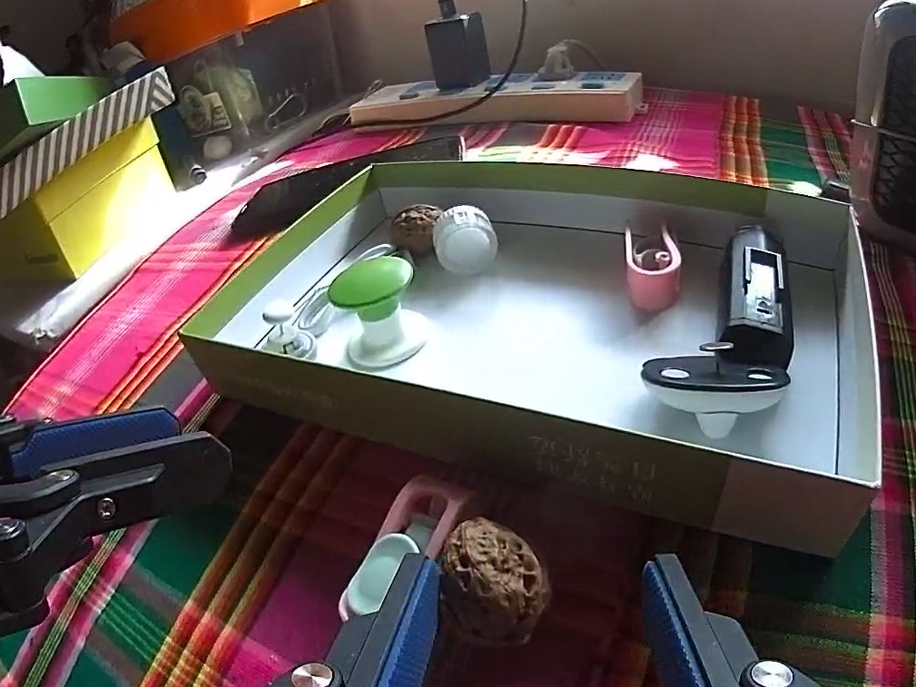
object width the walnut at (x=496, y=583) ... 2.6 cm
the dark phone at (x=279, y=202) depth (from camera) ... 32.2 cm
